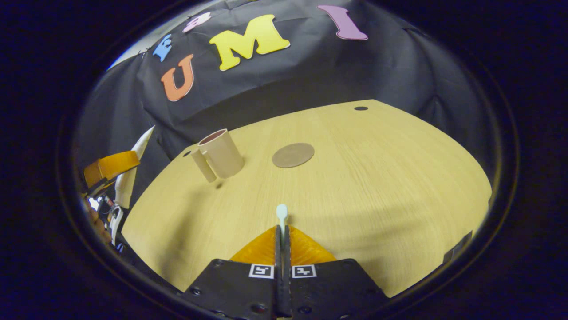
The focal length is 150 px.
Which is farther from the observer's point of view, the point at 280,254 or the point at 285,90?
the point at 285,90

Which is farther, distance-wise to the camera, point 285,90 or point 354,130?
point 285,90

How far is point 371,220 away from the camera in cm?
12.4

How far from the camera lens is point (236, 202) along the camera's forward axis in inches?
8.23

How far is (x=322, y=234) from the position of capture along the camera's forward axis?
0.132 metres

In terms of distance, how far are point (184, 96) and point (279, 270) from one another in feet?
2.996

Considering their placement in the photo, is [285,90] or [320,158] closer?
[320,158]

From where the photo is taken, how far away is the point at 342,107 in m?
0.478

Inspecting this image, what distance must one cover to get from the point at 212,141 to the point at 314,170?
0.625 ft

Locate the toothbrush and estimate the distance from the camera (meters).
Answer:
(282, 213), 0.142 meters

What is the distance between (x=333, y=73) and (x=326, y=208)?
0.568 meters

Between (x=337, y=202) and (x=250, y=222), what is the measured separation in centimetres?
11.5

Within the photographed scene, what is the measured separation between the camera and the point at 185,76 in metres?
0.501

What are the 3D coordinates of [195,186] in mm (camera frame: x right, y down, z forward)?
(-218, 60, 291)

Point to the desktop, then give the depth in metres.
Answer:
(364, 178), 0.180 metres

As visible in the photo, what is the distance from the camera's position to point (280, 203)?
18.6cm

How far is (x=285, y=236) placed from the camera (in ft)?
0.377

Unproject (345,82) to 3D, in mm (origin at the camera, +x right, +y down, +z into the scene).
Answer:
(246, -381, 455)

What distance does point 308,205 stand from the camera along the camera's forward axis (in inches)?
6.74

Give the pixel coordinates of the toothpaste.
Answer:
(125, 185)
